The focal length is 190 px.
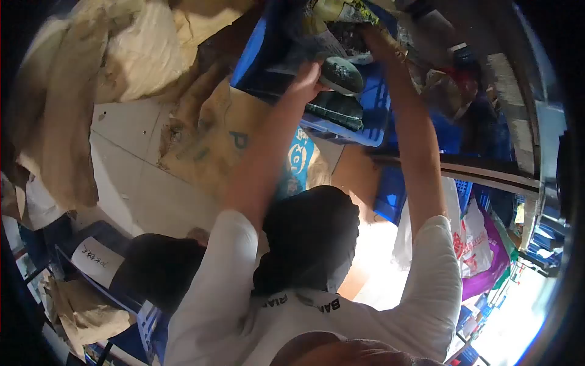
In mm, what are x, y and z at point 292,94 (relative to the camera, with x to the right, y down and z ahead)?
(13, -174, 361)

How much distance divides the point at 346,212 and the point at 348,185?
41.2cm

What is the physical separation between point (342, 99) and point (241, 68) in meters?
0.27

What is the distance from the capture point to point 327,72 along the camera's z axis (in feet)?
1.44

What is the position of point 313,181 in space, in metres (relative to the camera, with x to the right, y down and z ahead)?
(0.081, 0.007, 0.555)

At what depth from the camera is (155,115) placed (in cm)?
56.1

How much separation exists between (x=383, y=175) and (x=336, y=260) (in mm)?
538

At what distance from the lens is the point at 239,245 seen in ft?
0.81

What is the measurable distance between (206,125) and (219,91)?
0.14 meters

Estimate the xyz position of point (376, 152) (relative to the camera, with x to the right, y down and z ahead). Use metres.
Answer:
(0.363, -0.105, 0.689)

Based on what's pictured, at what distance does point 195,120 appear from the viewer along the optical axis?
50.2cm

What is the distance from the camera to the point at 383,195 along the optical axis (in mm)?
734

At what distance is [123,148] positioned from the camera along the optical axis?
59.1cm

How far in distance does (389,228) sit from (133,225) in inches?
57.71

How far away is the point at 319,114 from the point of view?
45.6 centimetres

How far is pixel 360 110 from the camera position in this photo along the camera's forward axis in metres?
0.45

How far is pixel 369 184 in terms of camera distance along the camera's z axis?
72.0 cm
